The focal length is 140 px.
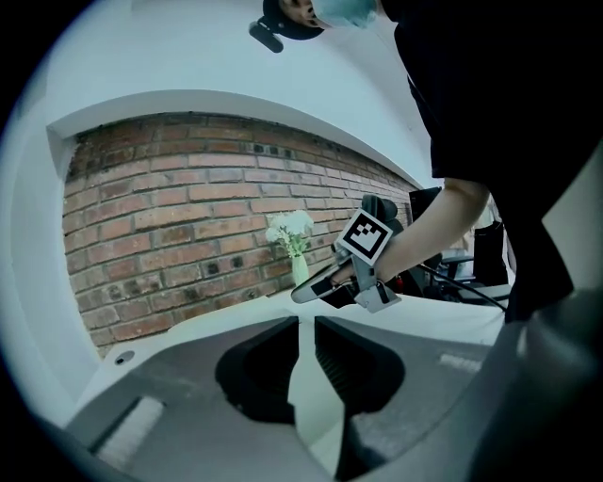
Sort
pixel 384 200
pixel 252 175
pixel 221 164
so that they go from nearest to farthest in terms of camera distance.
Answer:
1. pixel 221 164
2. pixel 252 175
3. pixel 384 200

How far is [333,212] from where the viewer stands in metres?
0.694

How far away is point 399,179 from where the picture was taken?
4.576ft

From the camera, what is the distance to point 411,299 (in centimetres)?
33.5

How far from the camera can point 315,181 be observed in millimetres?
631

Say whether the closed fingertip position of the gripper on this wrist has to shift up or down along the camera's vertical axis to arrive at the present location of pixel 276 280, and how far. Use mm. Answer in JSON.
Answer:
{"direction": "down", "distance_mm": 76}

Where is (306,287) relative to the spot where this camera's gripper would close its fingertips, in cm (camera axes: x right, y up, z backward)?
(-0.4, -1.6, -11.6)

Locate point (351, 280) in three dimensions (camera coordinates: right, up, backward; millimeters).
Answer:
(75, -55, -213)

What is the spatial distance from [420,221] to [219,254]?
0.498m

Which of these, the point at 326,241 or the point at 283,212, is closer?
the point at 283,212

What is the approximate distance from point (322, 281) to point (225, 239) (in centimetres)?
34.5

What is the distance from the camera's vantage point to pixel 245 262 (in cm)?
44.7

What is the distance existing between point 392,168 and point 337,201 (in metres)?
0.834

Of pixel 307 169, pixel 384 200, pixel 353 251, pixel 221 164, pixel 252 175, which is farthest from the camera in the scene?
pixel 384 200

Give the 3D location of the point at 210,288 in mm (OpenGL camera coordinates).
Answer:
(-285, -133, -380)

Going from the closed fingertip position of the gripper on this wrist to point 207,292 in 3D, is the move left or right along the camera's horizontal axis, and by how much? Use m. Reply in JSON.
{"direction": "left", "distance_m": 0.301}

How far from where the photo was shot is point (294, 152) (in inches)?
22.27

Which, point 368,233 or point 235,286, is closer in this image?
point 368,233

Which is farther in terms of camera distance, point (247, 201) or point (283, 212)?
point (283, 212)

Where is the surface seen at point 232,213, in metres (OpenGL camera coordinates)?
(-0.231, 0.103, -0.425)

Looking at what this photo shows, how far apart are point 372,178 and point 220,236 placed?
3.555 feet

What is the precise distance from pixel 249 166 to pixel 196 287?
0.440 metres

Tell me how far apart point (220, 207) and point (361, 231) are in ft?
1.358

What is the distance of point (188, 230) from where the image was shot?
34.9 cm

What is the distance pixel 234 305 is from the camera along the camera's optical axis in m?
0.417

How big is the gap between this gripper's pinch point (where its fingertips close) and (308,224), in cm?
36.6

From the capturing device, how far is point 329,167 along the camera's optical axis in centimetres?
69.1
